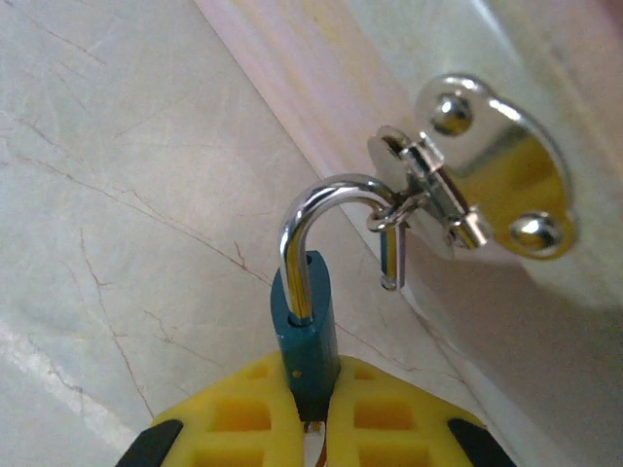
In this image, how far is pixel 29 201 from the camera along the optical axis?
0.103m

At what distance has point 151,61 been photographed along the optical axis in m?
0.109

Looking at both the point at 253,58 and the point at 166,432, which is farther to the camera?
the point at 253,58

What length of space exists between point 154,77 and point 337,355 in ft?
0.299

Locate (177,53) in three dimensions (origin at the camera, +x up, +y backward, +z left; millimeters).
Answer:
(53, -110, 38)

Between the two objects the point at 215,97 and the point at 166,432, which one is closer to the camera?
the point at 166,432

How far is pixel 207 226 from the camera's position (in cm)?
11.0

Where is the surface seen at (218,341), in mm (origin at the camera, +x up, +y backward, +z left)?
(-30, -109, 25)

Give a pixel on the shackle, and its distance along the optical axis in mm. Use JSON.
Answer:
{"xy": [326, 187], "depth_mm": 59}

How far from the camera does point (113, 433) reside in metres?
0.104

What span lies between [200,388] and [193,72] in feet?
0.299

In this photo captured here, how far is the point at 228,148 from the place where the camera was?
0.366 feet

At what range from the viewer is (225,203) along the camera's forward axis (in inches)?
4.37

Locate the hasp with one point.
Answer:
(492, 185)

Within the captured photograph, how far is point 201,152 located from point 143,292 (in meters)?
0.043

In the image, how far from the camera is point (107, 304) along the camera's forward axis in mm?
105

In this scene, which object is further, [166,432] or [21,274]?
[21,274]

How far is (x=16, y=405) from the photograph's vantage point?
0.100 m

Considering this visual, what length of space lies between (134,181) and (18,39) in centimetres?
4.9

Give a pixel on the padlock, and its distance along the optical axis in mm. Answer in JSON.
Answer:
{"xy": [306, 326], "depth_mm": 69}
